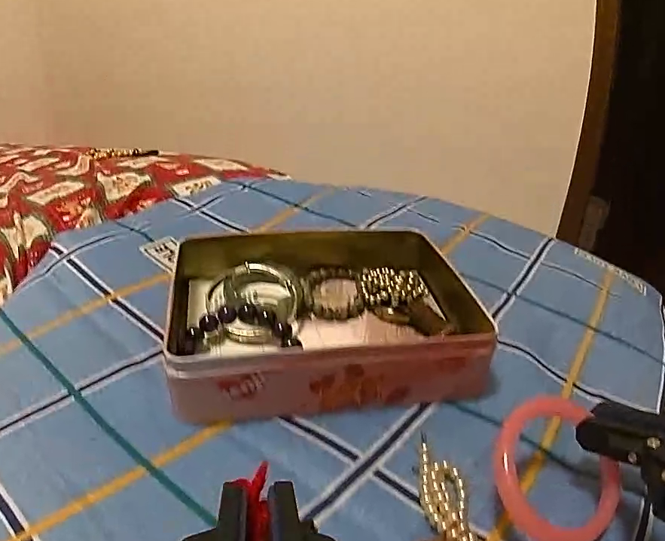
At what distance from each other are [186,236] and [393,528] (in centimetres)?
33.9

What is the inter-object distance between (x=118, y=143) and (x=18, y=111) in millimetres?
683

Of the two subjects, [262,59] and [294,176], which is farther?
[294,176]

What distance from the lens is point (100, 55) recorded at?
180.3 centimetres

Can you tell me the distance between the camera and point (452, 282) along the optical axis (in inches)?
13.33

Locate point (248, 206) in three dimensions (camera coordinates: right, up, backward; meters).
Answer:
(-0.090, 0.072, -0.501)

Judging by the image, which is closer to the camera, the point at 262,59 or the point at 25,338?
the point at 25,338

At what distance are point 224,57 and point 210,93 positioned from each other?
165 millimetres

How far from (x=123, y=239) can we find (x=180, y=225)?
0.216 ft

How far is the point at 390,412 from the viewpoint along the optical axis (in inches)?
10.61

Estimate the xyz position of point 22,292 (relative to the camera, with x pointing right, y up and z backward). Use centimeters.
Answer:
(-26.7, -0.7, -33.9)

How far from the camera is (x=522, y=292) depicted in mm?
401

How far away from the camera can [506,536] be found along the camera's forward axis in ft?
0.64

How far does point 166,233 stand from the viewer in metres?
0.43

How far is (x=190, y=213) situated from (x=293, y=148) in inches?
47.29

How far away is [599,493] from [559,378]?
0.328 ft

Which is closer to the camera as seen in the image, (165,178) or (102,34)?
(165,178)

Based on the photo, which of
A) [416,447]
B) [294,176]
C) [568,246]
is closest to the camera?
[416,447]

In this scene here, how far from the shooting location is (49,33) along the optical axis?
1.86 m

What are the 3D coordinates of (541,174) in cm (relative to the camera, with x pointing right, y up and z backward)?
(62.5, 31.1, -127.6)

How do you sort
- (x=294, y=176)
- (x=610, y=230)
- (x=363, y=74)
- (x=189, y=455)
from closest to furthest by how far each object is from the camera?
(x=189, y=455), (x=363, y=74), (x=294, y=176), (x=610, y=230)

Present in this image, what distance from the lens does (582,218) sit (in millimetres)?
1268

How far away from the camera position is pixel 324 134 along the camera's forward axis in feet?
5.07
